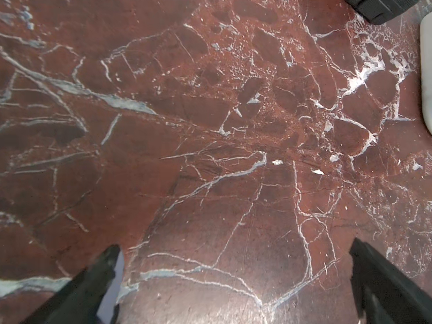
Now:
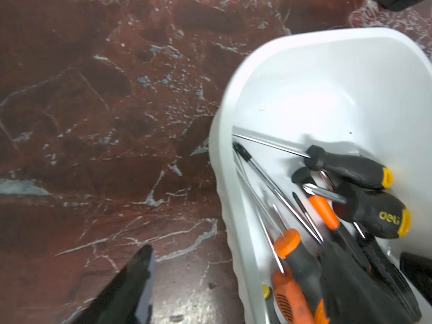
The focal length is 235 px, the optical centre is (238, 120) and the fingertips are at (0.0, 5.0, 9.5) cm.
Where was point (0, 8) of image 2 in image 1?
out of view
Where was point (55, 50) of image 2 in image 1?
[159, 16]
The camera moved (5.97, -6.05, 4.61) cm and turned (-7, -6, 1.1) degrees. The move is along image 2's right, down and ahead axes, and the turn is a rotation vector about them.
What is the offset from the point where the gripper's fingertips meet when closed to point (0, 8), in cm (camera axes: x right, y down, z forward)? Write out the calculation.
Same point in image 1: out of view, so can't triangulate
Estimated depth ~ 12.7 cm
Right of the camera ~ -12.9 cm
Down from the camera ~ -5.6 cm
Offset = (right, down, depth) - fingertips = (-12.9, -5.6, 12.7) - (0.0, 5.0, 9.5) = (-12.9, -10.6, 3.2) cm
If I closed now, would that point be between the fingertips? no
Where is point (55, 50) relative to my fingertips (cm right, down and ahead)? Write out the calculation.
Same point in image 1: (159, 16)
Lens distortion: small
Corrected for the turn = (159, 16) rotated by (7, 6, -1.1) degrees = (179, -15)
Disparity in x = 179 - 55 = 124 px
Pixels from centre = 179 - 238 = -59 px
Depth = (focal length * move right - pixels from centre * move ahead) / disparity = (235 * 5.97 - (-59) * 4.61) / 124 = (1402.95 - (-271.99)) / 124 = 1674.94 / 124 = 13.5 cm
Right of the camera ~ -10.6 cm
Down from the camera ~ -3.8 cm
Offset = (right, down, depth) - fingertips = (-10.6, -3.8, 13.5) - (0.0, 5.0, 9.5) = (-10.6, -8.8, 4.0) cm
If I closed now, would that point be between the fingertips? no
